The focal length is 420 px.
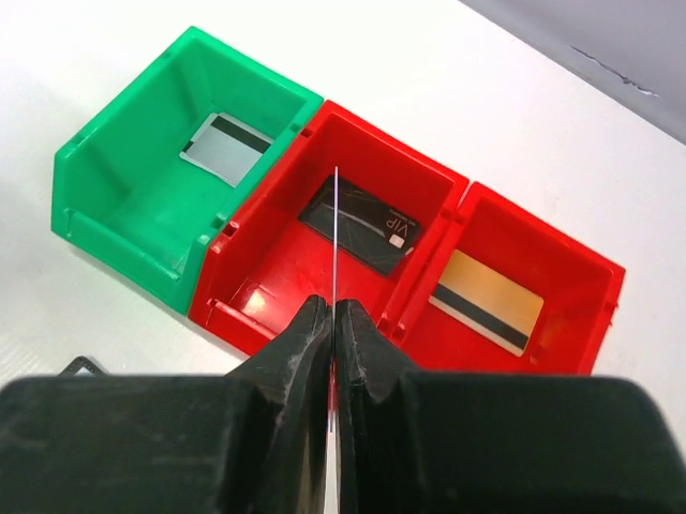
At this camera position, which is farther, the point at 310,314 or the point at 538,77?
the point at 538,77

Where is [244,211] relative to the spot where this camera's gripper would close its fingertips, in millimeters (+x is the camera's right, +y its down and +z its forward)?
(-58, -45, 117)

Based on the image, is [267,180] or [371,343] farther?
[267,180]

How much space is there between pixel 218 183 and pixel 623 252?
0.36 m

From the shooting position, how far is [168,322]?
1.032ft

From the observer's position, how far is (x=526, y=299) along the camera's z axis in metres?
0.34

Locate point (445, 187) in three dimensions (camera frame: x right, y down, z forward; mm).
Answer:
(75, -47, 299)

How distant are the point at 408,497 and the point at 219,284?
0.873 ft

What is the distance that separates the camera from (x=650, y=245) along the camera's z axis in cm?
38.2

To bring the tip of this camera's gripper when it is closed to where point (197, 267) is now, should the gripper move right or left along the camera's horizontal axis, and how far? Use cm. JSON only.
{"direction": "left", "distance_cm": 8.8}

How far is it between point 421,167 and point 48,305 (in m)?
0.29

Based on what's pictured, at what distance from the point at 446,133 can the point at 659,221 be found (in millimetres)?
217

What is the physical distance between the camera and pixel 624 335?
34.9 centimetres

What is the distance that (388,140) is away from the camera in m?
0.30

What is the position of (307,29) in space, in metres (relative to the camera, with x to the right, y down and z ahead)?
(-0.034, -0.232, 0.433)

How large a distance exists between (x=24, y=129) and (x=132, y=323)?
20.3cm

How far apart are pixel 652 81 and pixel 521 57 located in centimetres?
13.8

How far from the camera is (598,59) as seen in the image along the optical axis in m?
0.46

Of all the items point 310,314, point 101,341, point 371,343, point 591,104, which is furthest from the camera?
point 591,104

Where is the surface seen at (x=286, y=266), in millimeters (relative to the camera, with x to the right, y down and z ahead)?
(-43, 10, 338)

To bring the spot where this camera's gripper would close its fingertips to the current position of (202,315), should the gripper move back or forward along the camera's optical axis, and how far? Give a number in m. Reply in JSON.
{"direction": "forward", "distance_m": 0.132}

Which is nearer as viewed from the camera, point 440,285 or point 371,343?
point 371,343

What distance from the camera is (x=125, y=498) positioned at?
0.03 metres

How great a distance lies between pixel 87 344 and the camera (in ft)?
0.99

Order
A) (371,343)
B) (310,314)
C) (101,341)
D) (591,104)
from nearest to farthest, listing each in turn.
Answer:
(371,343)
(310,314)
(101,341)
(591,104)

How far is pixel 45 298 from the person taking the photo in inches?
12.25

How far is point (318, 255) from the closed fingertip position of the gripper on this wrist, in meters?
0.20
